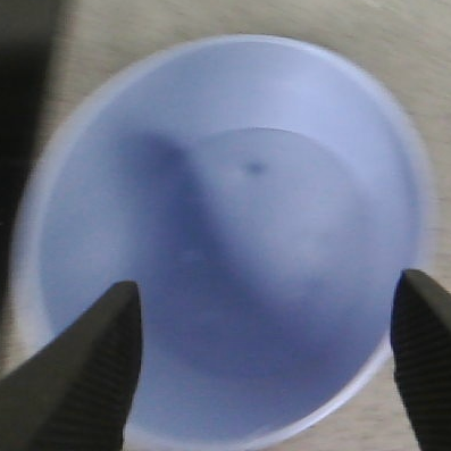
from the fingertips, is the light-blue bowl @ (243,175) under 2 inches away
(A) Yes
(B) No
(B)
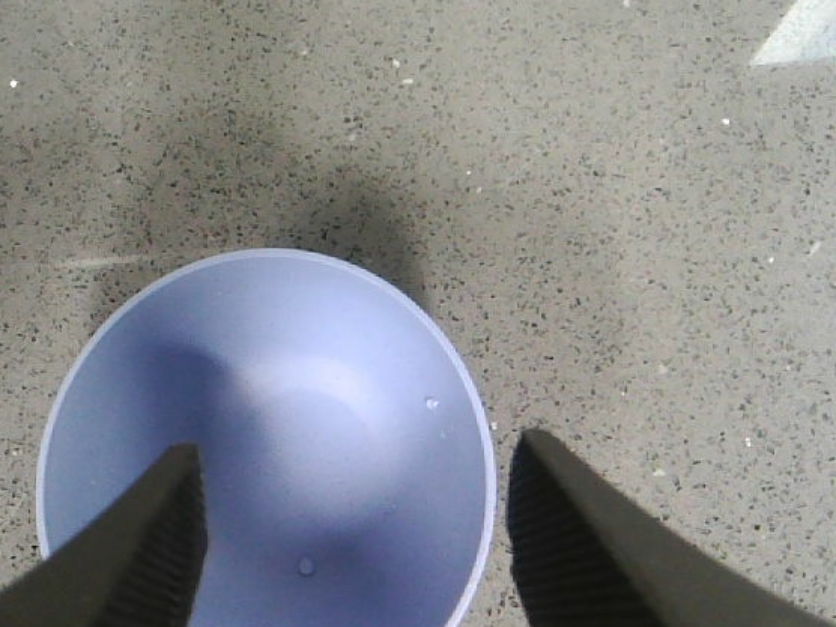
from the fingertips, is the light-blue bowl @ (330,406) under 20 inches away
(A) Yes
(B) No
(A)
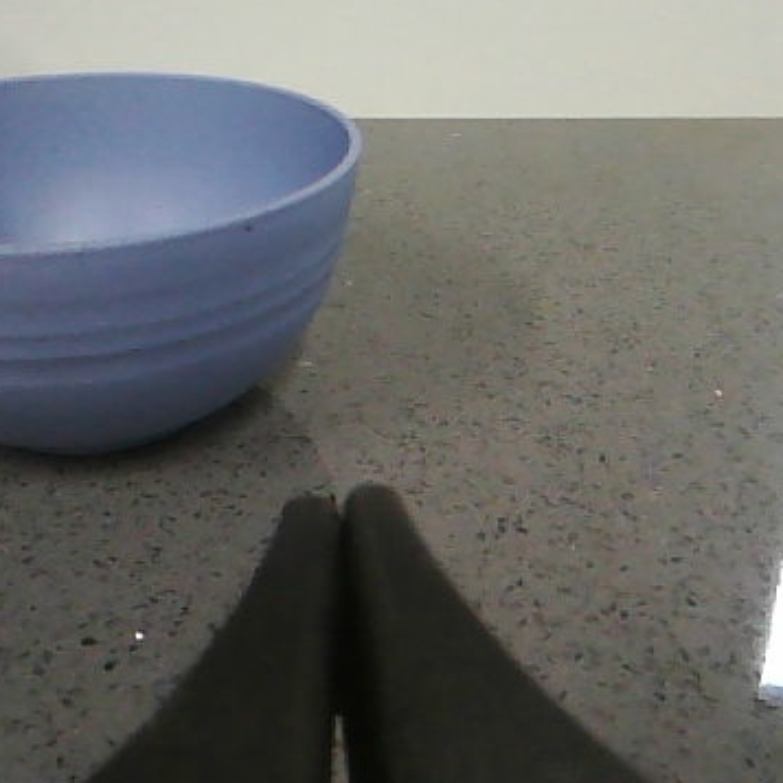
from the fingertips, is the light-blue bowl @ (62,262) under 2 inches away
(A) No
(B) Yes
(A)
